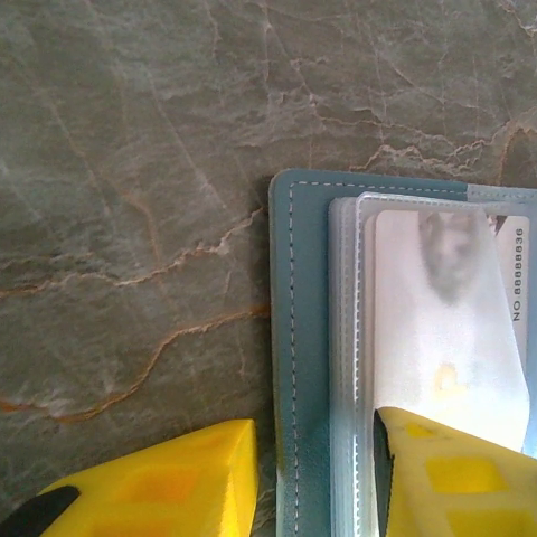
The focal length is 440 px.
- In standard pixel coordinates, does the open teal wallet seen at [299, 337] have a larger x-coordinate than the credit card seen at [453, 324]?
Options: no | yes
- no
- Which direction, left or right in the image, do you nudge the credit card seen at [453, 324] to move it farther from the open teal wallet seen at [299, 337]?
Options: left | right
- right
